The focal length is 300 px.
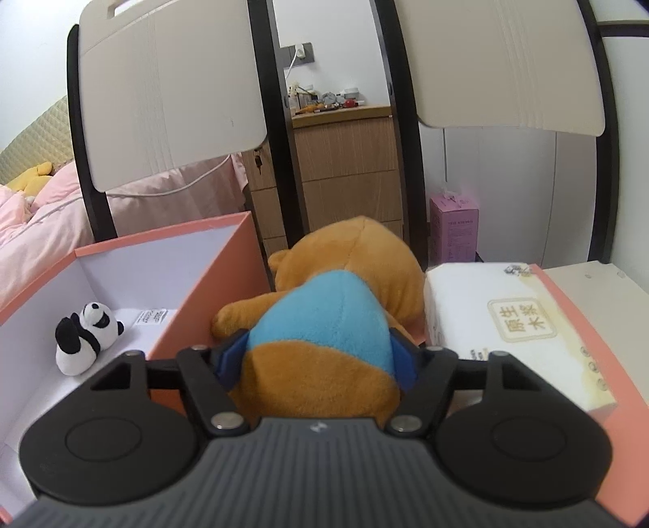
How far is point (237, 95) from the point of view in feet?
0.977

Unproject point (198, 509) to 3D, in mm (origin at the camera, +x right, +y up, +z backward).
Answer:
(-17, -37, -32)

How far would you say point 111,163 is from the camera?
351 millimetres

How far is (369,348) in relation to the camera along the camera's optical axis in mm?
130

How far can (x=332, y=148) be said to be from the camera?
29.46 inches

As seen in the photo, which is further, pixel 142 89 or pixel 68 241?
pixel 68 241

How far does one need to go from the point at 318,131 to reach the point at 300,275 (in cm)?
62.1

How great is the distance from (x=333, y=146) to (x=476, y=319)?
26.89 inches

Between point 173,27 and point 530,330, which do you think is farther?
point 173,27

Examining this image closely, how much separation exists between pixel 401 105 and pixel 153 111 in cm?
30.3

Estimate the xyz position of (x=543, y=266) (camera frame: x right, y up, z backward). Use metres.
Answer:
(0.528, -0.005, -0.552)

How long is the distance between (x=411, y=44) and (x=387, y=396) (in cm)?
32.5

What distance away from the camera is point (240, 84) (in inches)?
11.49

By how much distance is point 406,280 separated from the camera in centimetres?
21.3

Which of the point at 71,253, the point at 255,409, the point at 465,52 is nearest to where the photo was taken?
the point at 255,409

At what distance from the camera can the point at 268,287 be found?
34.6cm

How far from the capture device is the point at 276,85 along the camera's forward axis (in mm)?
284
